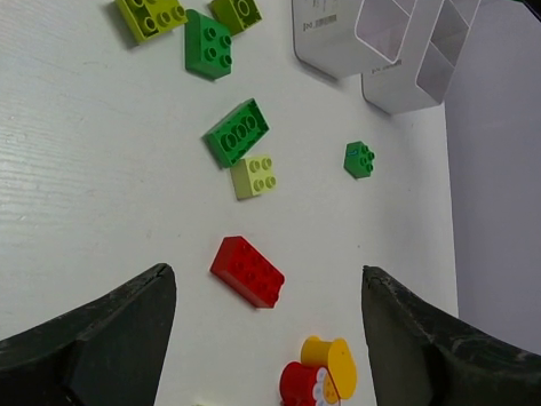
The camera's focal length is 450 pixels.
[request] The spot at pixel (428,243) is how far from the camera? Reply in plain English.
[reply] The depth of the spot at pixel (428,243) is 70.5 cm.
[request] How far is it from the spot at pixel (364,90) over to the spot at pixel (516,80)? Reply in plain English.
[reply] The segment joining the spot at pixel (364,90) and the spot at pixel (516,80) has a length of 42.2 cm.
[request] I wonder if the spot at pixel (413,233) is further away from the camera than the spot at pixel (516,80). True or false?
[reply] false
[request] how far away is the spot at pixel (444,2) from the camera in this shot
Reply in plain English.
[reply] The distance between the lens and the spot at pixel (444,2) is 54.4 cm.
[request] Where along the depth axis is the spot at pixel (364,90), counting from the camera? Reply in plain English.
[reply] Along the camera's viewing axis, the spot at pixel (364,90) is 58.1 cm out.
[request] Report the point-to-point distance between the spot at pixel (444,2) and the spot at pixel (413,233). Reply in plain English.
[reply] The spot at pixel (444,2) and the spot at pixel (413,233) sit about 31.1 cm from each other.
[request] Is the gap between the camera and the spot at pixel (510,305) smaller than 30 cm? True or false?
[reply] false
